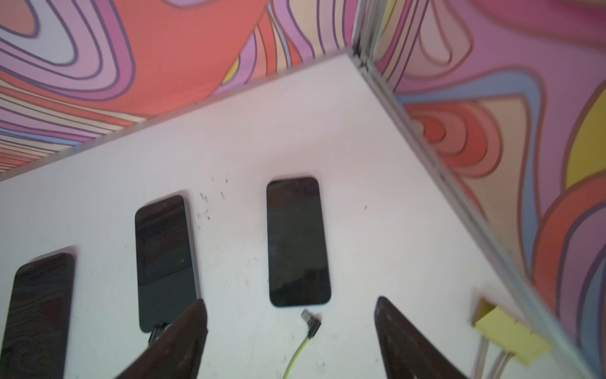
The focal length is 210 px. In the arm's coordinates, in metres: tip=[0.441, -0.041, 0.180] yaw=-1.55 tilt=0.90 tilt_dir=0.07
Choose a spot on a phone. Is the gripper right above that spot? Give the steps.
Phone: at (300, 278)
Going straight down, the gripper lands at: (302, 301)
Error right in the image ≈ -0.004 m
Error up in the image ≈ 0.023 m
Image right, in the arm's axes = (cos(yaw), sin(yaw)) = (cos(-1.55), sin(-1.55)) = (0.021, -1.000)
Image up, in the arm's axes = (-sin(yaw), cos(yaw)) = (1.000, 0.021)
Move = error right * image right + error up * image up = -0.004 * (0.021, -1.000) + 0.023 * (1.000, 0.021) = (0.023, 0.004) m
Target = tip + move = (0.441, -0.041) + (0.023, 0.004) = (0.464, -0.037) m
Distance to move = sqrt(0.023^2 + 0.004^2) = 0.023 m
Lined up (within 0.02 m)? 0.023 >= 0.02, so no
